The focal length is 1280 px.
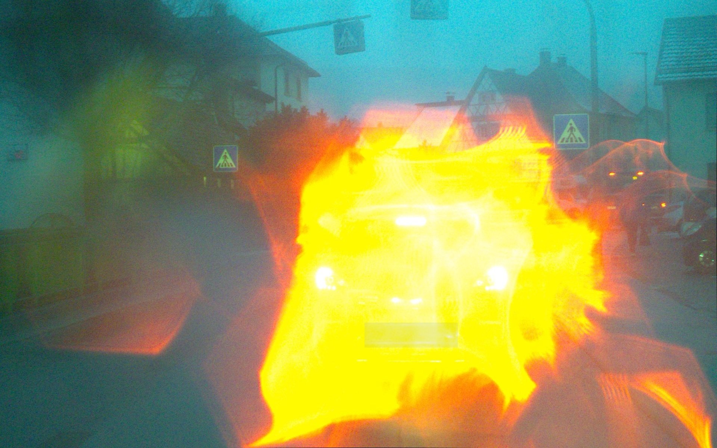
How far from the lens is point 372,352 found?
30.7ft

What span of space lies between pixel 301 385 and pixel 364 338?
0.57m

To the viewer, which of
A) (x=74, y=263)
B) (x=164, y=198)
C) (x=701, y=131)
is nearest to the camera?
(x=74, y=263)

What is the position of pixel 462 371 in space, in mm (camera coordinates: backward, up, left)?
(-9289, -1098, -775)

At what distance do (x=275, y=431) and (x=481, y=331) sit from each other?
177 centimetres

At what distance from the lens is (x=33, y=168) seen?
4089 centimetres

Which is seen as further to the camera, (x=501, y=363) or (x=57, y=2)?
(x=57, y=2)

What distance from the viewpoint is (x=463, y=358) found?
9307 millimetres

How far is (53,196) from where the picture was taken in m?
40.8

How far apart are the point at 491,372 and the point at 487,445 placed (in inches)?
31.1

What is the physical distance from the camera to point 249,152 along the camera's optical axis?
120ft

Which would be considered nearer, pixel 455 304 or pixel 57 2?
pixel 455 304

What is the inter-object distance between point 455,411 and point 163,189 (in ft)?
119

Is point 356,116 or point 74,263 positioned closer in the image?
point 74,263

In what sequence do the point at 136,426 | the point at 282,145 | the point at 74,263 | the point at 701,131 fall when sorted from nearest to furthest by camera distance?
the point at 136,426, the point at 74,263, the point at 282,145, the point at 701,131

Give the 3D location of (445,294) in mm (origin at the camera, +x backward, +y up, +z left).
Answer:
(-9433, -549, -657)

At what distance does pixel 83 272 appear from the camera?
18490mm

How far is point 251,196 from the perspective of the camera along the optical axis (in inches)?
1444

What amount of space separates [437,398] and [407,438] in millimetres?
358

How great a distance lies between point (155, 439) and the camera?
8286 millimetres

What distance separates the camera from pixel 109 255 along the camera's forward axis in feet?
64.5

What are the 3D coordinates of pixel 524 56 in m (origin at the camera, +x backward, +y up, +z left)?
(-27.15, 3.44, -3.57)

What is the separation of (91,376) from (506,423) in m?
3.71
